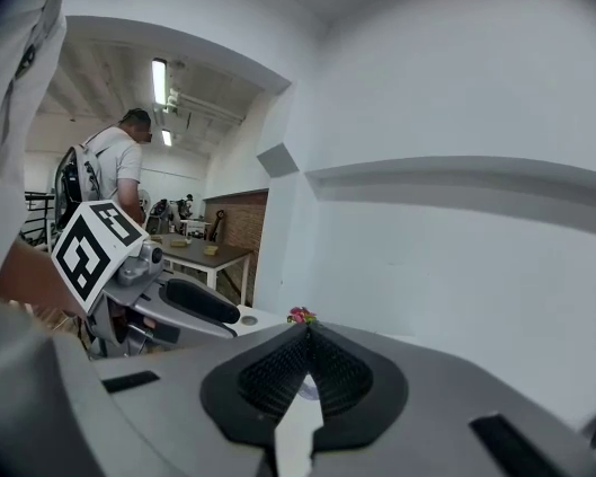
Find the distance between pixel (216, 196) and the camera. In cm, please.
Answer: Roughly 326.0 centimetres.
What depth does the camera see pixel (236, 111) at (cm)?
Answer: Looks like 260.2 centimetres.
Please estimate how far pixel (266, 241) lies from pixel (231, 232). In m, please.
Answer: About 1.591 metres, straight-line.
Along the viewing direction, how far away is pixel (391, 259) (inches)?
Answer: 27.8 inches or so.
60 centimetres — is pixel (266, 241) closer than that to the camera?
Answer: No.
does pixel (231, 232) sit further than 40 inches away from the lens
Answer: Yes.
